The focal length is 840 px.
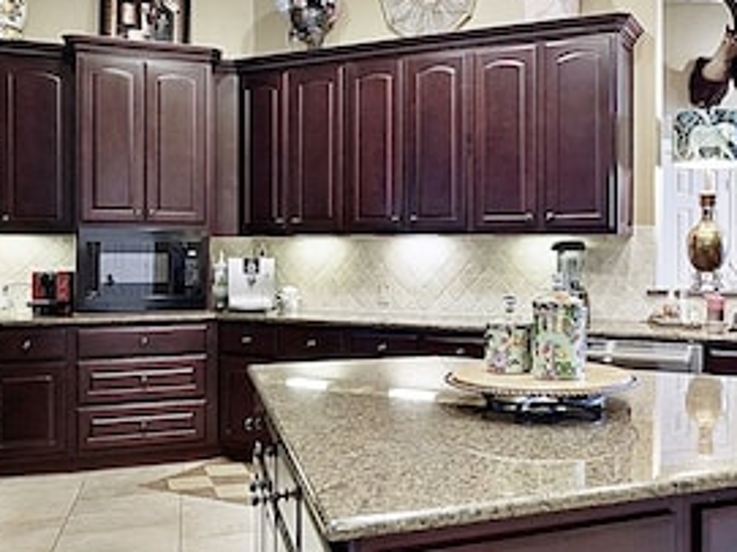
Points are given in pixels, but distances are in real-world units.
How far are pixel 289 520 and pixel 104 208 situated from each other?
392cm

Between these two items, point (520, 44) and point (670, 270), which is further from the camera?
point (670, 270)

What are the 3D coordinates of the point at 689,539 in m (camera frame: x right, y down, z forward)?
(0.59, 0.48, 1.47)

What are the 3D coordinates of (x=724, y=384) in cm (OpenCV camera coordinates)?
(107, 33, 239)

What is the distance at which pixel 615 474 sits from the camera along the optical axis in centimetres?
145

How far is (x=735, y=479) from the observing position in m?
1.43

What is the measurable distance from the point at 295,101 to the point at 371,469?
413 centimetres

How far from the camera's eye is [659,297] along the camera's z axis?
14.7 feet

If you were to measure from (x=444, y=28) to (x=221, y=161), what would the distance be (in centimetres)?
171

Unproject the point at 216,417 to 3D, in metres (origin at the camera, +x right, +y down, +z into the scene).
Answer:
(-0.91, 0.87, 5.46)

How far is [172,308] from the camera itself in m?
5.72

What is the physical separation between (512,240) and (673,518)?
142 inches

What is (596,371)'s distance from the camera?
7.09 ft

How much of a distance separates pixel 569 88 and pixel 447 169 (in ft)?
2.81

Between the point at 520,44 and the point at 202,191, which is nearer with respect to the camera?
the point at 520,44

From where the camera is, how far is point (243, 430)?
5342 mm

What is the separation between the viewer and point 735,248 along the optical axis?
19.8 feet

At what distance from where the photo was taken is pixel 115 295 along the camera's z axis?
222 inches

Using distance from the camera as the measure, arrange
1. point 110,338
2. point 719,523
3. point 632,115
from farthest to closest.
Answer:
point 110,338 > point 632,115 > point 719,523

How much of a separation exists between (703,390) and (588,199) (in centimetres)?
214

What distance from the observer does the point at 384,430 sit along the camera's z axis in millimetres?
1868

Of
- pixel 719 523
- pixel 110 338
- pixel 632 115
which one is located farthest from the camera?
pixel 110 338

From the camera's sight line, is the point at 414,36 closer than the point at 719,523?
No
